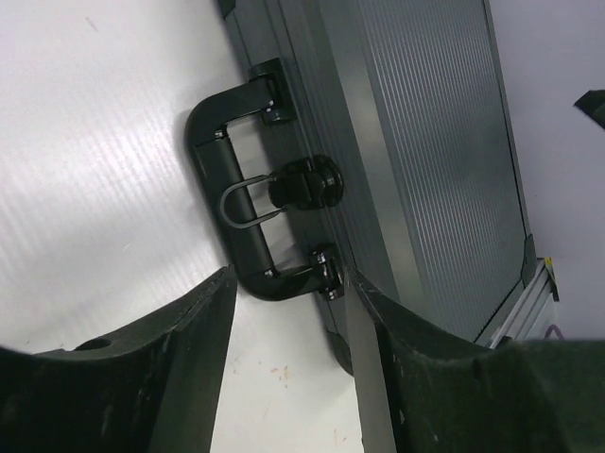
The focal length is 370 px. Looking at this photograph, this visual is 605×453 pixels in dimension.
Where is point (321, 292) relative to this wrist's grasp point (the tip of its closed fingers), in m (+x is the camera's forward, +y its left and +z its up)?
(0.102, -0.018, -0.023)

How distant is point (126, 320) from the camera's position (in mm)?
205

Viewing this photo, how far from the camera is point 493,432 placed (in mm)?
38

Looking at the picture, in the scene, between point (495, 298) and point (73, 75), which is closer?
point (73, 75)

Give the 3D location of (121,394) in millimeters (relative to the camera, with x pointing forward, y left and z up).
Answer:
(57, 29, -26)

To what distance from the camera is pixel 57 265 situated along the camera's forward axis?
18.4 centimetres

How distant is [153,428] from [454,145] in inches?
9.75

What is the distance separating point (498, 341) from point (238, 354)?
1.418ft

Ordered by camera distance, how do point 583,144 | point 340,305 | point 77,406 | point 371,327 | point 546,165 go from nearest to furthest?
point 77,406, point 371,327, point 340,305, point 583,144, point 546,165

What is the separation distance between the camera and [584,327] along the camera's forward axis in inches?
26.11

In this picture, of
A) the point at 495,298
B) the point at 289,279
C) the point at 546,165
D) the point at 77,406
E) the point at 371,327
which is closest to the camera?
the point at 77,406

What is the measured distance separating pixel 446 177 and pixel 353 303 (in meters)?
0.163

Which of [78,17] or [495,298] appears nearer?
[78,17]

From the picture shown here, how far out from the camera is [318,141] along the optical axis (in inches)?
8.75

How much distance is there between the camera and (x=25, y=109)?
17.7 cm

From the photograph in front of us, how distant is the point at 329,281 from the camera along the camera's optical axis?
247 millimetres

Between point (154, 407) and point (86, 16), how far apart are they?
0.697 ft

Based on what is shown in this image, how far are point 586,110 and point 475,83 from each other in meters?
0.094

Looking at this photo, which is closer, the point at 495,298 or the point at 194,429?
the point at 194,429

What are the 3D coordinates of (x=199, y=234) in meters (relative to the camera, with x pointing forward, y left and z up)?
(0.234, 0.067, -0.002)

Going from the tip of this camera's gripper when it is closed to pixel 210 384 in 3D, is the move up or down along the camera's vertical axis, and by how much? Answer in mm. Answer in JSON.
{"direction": "down", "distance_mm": 26}

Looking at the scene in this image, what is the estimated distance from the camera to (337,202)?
0.229m

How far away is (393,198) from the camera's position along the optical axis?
0.695 feet

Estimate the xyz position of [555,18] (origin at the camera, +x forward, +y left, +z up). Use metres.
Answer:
(0.493, -0.337, 0.287)

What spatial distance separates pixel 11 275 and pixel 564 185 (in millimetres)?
683

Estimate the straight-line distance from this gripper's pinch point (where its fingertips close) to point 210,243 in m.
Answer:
0.106

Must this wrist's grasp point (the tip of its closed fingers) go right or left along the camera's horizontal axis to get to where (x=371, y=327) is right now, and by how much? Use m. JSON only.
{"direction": "right", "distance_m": 0.022}
